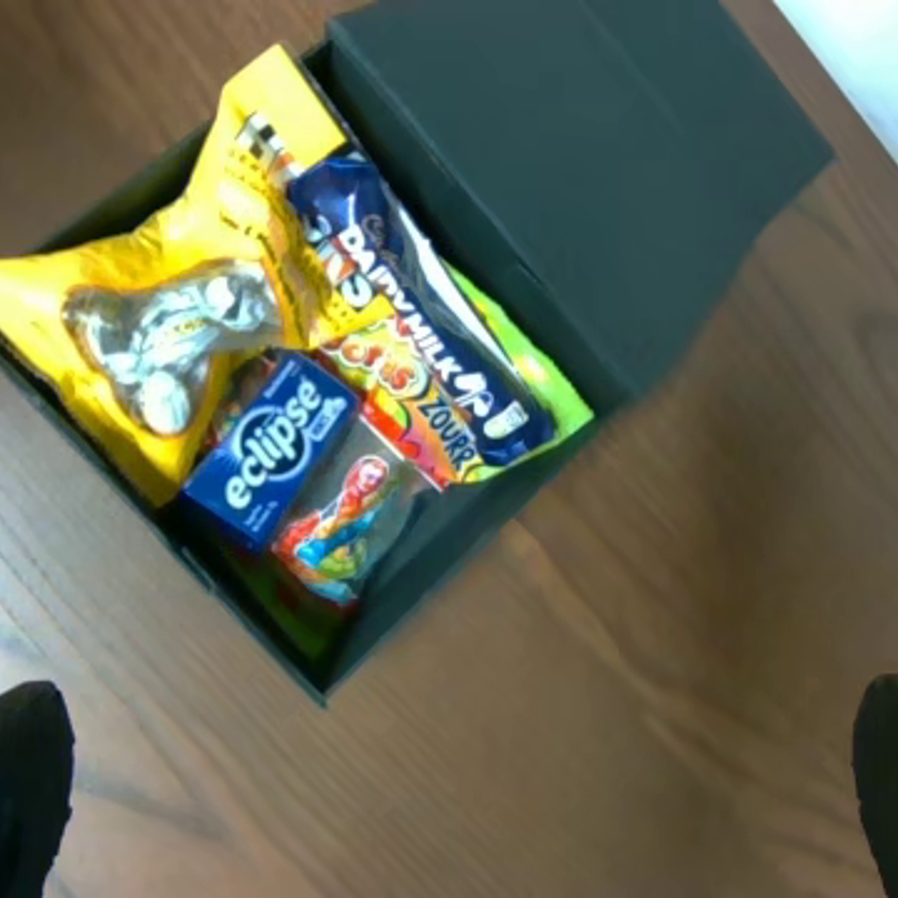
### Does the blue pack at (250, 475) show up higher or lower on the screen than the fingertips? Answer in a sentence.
The blue pack at (250, 475) is higher in the image.

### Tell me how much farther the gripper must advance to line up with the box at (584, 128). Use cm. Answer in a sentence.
The along-axis distance from the fingertips to the box at (584, 128) works out to 34.8 centimetres.

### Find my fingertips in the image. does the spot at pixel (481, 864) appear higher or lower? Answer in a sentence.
In the image, the spot at pixel (481, 864) appears lower than the fingertips.

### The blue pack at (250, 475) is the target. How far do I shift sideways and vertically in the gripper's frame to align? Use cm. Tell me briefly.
Move 8.0 centimetres to the left and 7.2 centimetres down.

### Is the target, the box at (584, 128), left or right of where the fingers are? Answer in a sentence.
Aligning the TCP with the box at (584, 128) requires a shift to the right.

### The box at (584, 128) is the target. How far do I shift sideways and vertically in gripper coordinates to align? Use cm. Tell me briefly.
Shift 6.2 centimetres to the right and 4.8 centimetres up.

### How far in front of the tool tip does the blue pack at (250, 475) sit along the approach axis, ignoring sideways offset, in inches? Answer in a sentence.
Along the gripper's pointing direction, the blue pack at (250, 475) lies ahead of the fingertips by 8.4 inches.

